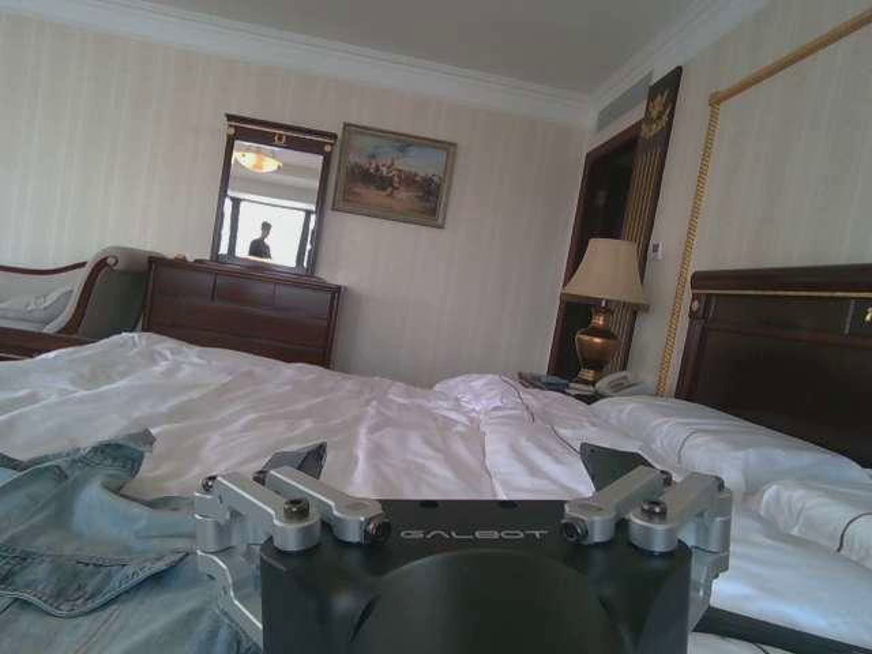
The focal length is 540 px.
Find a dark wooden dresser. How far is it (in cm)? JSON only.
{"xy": [262, 312], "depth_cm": 325.5}
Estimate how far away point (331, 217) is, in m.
3.712
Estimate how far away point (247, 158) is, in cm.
358.5
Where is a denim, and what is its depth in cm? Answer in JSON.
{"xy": [98, 571], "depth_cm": 50.7}
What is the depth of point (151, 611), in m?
0.452
